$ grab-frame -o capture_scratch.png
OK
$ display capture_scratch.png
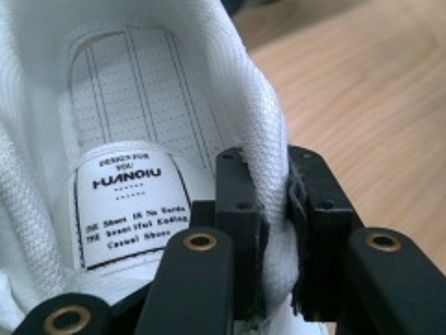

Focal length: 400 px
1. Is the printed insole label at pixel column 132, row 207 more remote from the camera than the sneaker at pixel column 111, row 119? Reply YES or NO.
NO
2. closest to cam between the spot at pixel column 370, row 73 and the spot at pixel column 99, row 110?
the spot at pixel column 99, row 110
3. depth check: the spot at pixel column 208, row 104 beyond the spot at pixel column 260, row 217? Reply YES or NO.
YES
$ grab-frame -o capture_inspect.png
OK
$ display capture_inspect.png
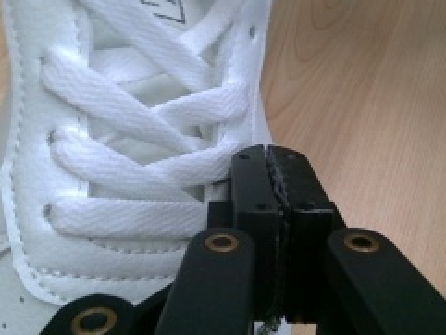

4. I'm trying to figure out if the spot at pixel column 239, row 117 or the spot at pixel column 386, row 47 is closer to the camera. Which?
the spot at pixel column 239, row 117
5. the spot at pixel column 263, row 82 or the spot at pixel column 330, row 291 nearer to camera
the spot at pixel column 330, row 291
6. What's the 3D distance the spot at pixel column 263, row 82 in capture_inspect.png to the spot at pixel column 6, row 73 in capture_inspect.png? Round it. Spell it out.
twelve centimetres
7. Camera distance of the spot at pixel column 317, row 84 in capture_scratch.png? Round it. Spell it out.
thirty-three centimetres
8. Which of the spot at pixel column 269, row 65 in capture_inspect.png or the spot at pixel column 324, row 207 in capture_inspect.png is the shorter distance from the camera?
the spot at pixel column 324, row 207 in capture_inspect.png
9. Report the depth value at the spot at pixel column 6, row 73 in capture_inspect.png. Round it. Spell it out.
sixteen centimetres
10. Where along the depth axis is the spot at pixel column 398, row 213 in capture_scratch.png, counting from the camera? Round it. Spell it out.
twenty-nine centimetres
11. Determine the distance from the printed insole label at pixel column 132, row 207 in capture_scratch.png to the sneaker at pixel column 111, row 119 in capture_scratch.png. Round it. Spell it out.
five centimetres
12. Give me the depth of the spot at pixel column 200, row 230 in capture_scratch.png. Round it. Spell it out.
eight centimetres
